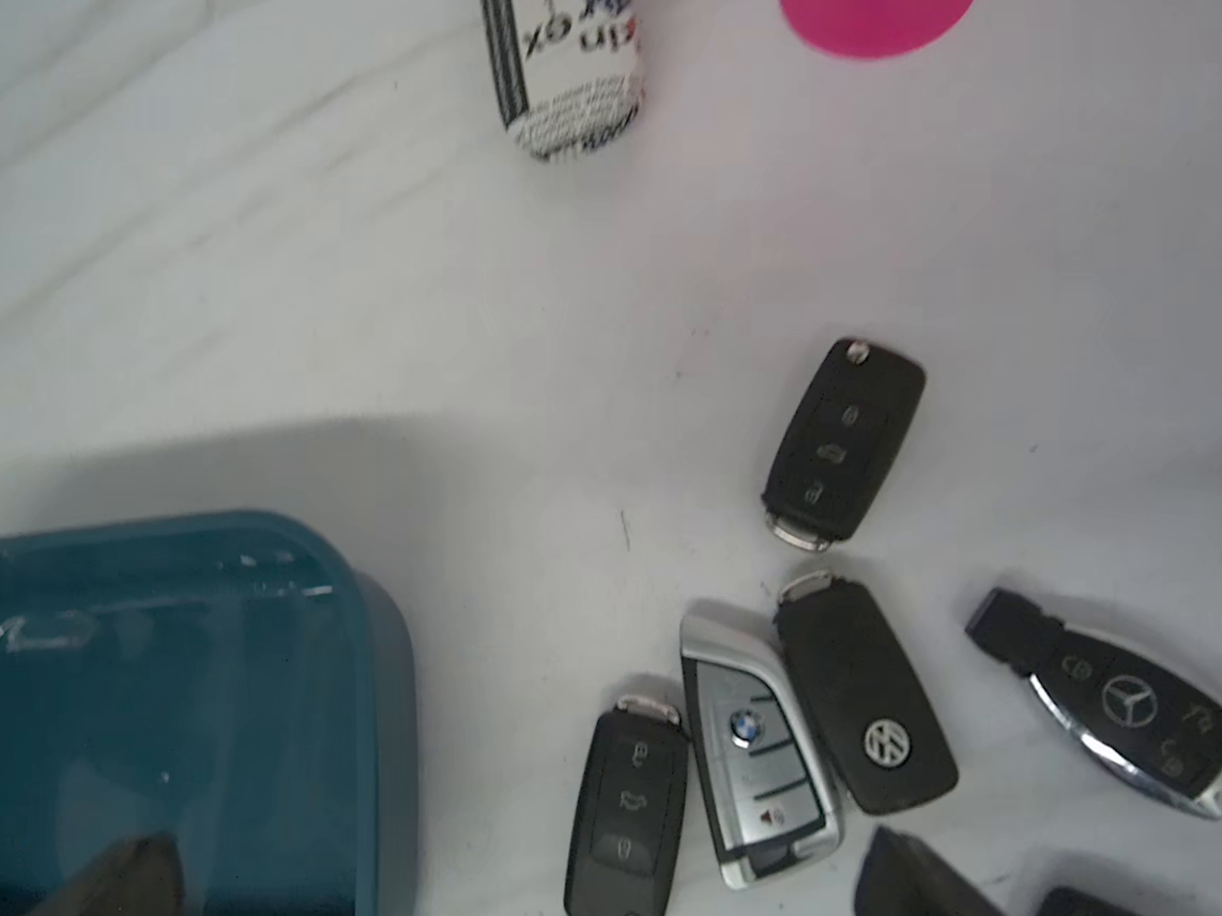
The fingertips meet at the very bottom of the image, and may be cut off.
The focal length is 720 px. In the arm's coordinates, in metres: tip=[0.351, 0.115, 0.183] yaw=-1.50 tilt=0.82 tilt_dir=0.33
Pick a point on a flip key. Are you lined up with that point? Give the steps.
Flip key: at (624, 813)
Spot straight below the gripper: (648, 785)
Offset right in the picture ~ -0.008 m
Offset up in the picture ~ -0.007 m
Picture right, in the arm's axes = (cos(yaw), sin(yaw)) = (cos(-1.50), sin(-1.50)) = (0.071, -0.997)
Picture up, in the arm's axes = (-sin(yaw), cos(yaw)) = (0.997, 0.071)
Move = offset right * picture right + offset up * picture up = -0.008 * (0.071, -0.997) + (-0.007) * (0.997, 0.071) = (-0.008, 0.007) m
Target = tip + move = (0.351, 0.115) + (-0.008, 0.007) = (0.343, 0.122) m
Distance to move = sqrt((-0.008)**2 + 0.007**2) = 0.011 m
Lined up (within 0.02 m)? 0.011 < 0.02, so yes
